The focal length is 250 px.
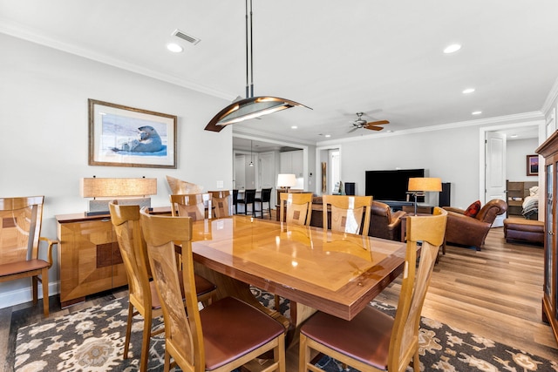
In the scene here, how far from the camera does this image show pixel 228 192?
3.16 m

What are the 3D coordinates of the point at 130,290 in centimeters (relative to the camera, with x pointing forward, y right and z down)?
(165, -96, 68)

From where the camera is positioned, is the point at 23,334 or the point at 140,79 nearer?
the point at 23,334

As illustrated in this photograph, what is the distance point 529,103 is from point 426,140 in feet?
7.02

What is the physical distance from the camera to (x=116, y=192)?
279 centimetres

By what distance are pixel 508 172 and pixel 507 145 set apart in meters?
0.85

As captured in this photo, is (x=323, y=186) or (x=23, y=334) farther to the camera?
(x=323, y=186)

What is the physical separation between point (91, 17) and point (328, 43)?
2.18 meters

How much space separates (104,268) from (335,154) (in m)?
8.35

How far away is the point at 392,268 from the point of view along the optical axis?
3.72ft

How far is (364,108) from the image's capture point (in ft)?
16.2

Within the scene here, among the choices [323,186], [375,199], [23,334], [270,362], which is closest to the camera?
[270,362]

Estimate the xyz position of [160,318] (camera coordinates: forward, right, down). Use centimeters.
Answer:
(216, -100, 112)

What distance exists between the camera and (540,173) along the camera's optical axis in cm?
483

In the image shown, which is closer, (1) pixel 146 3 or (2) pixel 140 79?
(1) pixel 146 3

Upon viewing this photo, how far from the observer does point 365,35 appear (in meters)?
2.48

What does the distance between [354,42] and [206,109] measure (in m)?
2.26

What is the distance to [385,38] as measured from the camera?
2.54 meters

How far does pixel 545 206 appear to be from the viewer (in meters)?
2.07

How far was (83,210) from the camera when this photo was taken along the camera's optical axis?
9.23 feet

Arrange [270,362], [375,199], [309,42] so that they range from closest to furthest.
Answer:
1. [270,362]
2. [309,42]
3. [375,199]

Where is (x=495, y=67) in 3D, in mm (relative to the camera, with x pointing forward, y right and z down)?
(3168, 2694, -1474)

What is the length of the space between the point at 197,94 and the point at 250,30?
1.72m
